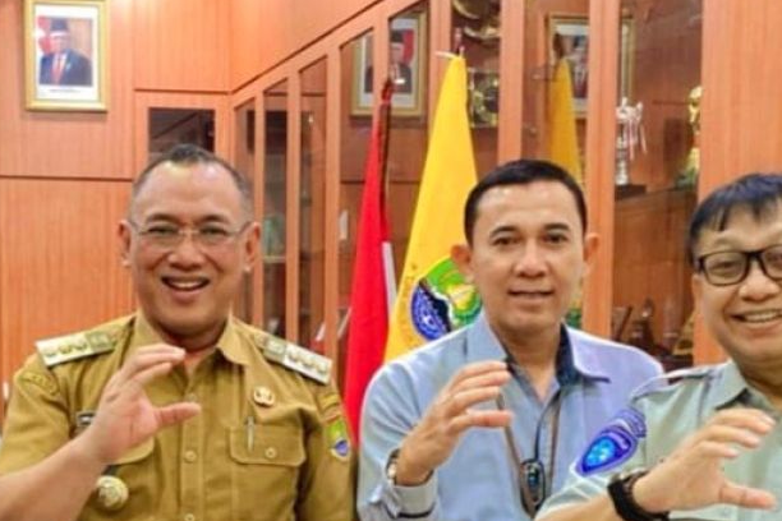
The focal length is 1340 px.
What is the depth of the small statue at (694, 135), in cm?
294.7
